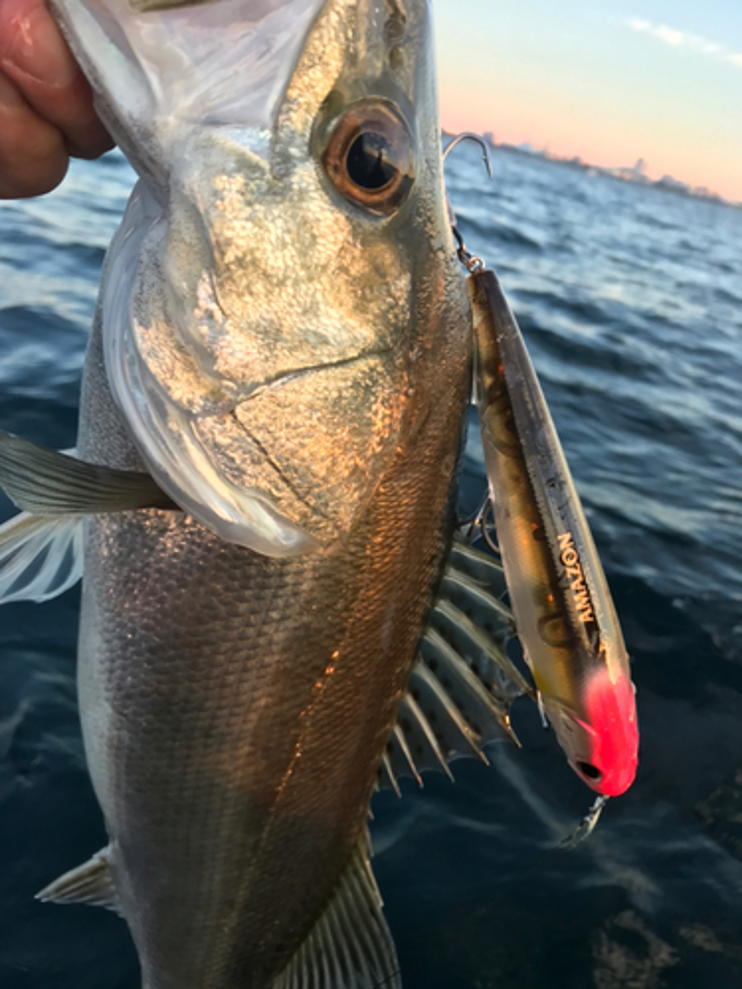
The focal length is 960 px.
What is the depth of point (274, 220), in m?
0.189
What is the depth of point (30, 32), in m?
0.183
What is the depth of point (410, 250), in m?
0.206
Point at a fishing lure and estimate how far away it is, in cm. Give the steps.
Location: (549, 552)
Edges: (454, 224), (612, 794)
Span in pixels = sqrt((612 - 454)^2 + (794 - 224)^2) = 591 px
Actual span: about 12.5 cm
Distance from the camera = focal length * actual span / span in pixels = 960 * 12.5 / 591 = 20.3 cm
